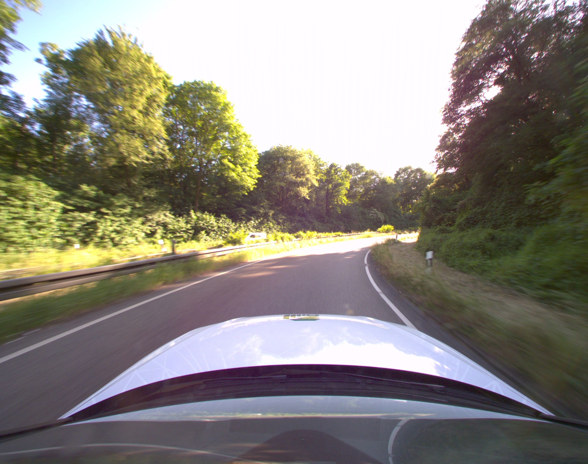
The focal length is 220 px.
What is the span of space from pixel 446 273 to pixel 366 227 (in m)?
49.8

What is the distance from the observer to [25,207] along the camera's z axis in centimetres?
1376

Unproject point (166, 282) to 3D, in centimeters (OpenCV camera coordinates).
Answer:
(-369, 143, 619)

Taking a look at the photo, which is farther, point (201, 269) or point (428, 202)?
point (428, 202)

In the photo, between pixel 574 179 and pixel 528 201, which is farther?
pixel 528 201

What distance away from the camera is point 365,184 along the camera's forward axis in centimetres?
6703

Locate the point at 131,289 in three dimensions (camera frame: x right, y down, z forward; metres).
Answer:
(-3.75, 1.32, 4.97)

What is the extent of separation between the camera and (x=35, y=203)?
45.6ft

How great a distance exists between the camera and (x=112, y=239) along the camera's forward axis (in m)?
17.5

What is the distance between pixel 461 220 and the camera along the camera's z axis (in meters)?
14.8

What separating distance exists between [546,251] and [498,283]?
1.43m

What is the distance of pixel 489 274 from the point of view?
714cm

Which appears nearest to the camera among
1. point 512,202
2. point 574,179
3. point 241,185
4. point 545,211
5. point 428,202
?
point 574,179

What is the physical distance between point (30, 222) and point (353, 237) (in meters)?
30.4

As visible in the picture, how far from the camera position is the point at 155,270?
252 inches

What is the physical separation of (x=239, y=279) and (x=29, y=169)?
35237mm

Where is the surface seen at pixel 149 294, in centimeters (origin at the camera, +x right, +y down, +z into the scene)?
(-343, 145, 508)

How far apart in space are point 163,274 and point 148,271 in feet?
1.26

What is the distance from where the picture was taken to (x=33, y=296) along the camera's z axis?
3.84 m

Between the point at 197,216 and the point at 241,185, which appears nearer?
the point at 197,216

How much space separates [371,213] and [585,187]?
58331 millimetres

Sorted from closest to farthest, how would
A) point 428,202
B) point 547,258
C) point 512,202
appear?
point 547,258 < point 512,202 < point 428,202

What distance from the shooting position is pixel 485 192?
1594 centimetres
